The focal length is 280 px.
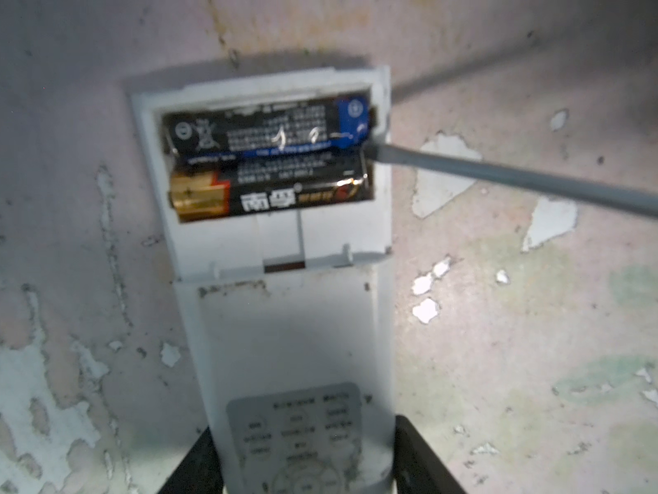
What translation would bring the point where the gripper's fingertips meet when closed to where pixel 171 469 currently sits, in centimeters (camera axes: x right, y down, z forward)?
(-4.9, 1.7, 0.1)

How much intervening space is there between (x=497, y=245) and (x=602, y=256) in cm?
3.4

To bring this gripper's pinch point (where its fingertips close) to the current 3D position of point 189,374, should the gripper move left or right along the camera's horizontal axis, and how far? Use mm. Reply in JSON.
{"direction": "left", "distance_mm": 36}

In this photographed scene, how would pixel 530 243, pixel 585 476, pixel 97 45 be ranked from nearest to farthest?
pixel 97 45, pixel 530 243, pixel 585 476

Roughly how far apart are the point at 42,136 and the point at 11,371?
0.225ft

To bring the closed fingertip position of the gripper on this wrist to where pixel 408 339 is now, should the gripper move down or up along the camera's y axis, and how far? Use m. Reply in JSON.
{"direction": "up", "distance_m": 0.030}

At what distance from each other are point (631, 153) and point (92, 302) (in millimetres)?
157

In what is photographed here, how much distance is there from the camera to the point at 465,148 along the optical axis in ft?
0.260

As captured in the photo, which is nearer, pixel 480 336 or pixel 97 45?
pixel 97 45

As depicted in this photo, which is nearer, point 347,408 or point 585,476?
point 347,408

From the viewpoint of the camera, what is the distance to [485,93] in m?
0.077

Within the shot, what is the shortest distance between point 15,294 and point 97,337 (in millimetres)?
24

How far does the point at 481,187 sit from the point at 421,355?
0.051 m

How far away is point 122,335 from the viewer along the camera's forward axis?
3.06 inches

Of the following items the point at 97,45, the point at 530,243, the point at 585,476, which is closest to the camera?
the point at 97,45

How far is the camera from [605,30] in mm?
77

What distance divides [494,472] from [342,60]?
0.145 metres

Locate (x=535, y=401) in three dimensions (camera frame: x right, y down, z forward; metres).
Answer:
(0.074, 0.053, 0.102)

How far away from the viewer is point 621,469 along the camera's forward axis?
0.381 feet

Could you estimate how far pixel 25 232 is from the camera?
6.8cm

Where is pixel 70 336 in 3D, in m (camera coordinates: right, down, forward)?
(-0.078, 0.025, 0.076)

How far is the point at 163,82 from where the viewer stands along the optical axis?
0.066 meters

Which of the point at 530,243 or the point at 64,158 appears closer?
the point at 64,158

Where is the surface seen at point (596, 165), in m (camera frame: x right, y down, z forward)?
(0.073, -0.020, 0.085)

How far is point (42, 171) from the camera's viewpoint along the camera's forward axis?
0.066m

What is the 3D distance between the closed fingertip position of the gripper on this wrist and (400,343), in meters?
0.043

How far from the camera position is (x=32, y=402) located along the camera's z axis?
7.8 cm
